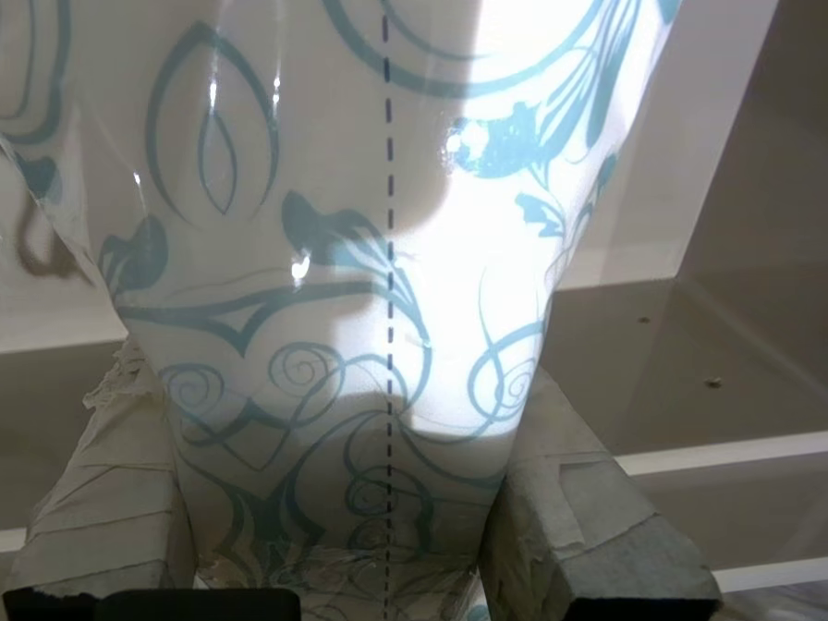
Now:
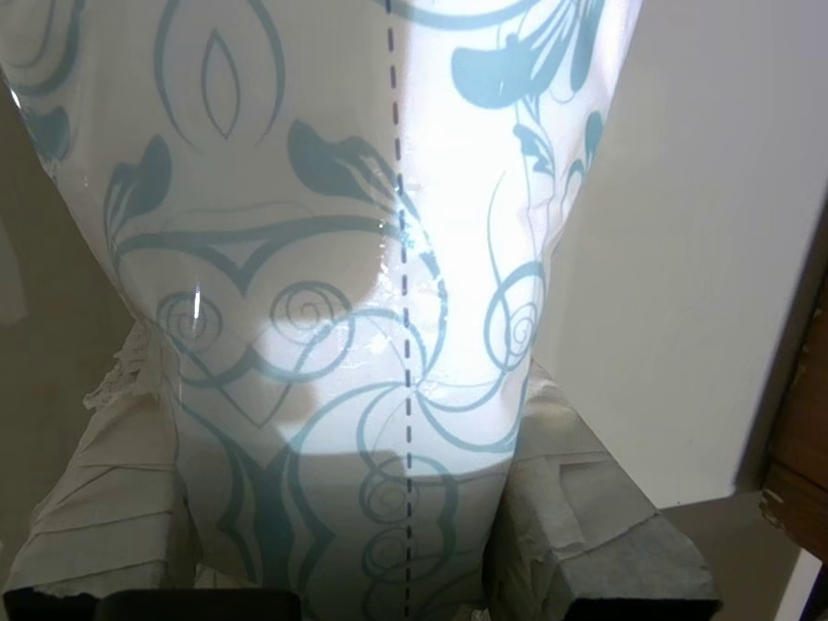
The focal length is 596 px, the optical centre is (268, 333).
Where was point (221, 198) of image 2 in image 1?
moved
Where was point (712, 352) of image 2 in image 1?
out of view
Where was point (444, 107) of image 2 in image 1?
moved
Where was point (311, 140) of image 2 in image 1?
moved
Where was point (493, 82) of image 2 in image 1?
moved
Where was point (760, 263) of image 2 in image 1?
out of view
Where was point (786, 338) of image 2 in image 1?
out of view
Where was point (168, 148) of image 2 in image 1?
moved
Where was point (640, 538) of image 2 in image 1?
on the gripper
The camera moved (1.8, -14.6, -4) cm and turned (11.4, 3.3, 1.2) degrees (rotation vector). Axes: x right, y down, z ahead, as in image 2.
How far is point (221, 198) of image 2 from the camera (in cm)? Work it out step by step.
Same point in image 1: it moved, so can't triangulate
Estimated depth ≈ 7.0 cm
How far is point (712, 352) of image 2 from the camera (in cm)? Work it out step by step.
Same point in image 1: out of view, so can't triangulate
Estimated depth ≈ 14.3 cm
